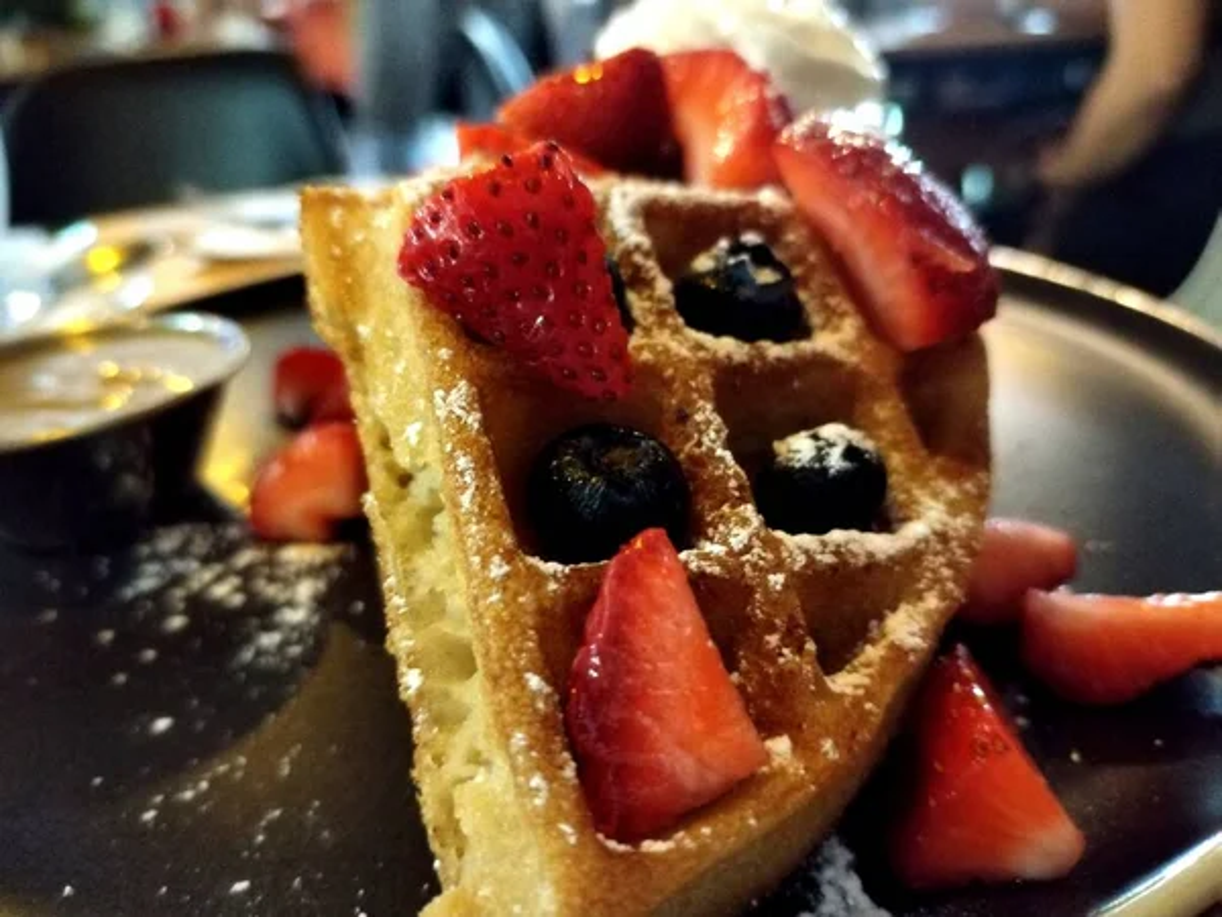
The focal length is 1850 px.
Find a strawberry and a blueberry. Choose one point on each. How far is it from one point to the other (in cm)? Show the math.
Strawberry: at (652, 699), depth ≈ 17.5 cm
Blueberry: at (603, 492), depth ≈ 19.3 cm
Gap across the image ≈ 2.0 cm
Depth gap = 19.3 - 17.5 = 1.8 cm
Straight-line distance = √(gap across the image² + depth gap²) = √(2.0² + 1.8²) = 2.7 cm
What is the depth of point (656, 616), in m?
0.18
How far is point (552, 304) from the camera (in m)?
0.20
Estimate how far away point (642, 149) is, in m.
0.27
